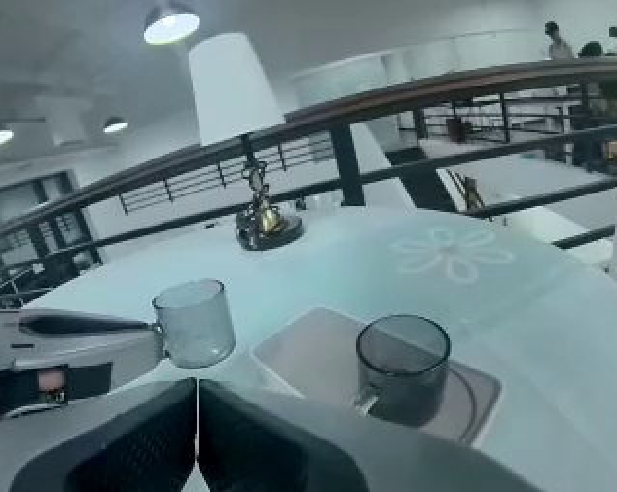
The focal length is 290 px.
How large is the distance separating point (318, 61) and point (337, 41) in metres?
0.46

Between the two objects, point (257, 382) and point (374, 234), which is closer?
point (257, 382)

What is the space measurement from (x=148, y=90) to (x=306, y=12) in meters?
2.85

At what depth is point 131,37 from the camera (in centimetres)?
296.0

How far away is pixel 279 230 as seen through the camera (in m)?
0.54

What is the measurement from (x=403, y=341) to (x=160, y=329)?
153 mm

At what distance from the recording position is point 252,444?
0.252 feet

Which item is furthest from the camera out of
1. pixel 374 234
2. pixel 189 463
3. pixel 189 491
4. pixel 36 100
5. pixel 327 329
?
pixel 36 100

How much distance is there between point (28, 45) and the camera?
195.7 cm

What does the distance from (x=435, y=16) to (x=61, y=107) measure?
6.22 m

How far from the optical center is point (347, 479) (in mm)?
55

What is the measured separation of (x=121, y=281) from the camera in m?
0.51

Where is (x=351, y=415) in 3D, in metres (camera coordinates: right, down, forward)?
(0.015, 0.048, 0.083)

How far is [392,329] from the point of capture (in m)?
0.19

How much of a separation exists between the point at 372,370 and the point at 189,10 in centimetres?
272.6

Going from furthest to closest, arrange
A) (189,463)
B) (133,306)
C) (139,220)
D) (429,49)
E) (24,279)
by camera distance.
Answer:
(139,220) > (429,49) > (24,279) > (133,306) > (189,463)

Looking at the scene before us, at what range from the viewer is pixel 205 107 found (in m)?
0.45

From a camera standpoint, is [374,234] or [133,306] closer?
[133,306]

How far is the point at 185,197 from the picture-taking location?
18.134 ft

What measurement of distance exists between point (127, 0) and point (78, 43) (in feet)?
2.97

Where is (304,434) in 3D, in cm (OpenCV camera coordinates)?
(0.2, 4.7, 7.0)

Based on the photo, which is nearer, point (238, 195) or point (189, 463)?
point (189, 463)

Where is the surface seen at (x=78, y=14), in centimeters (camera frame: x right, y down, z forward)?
(-229.3, -267.9, 206.0)
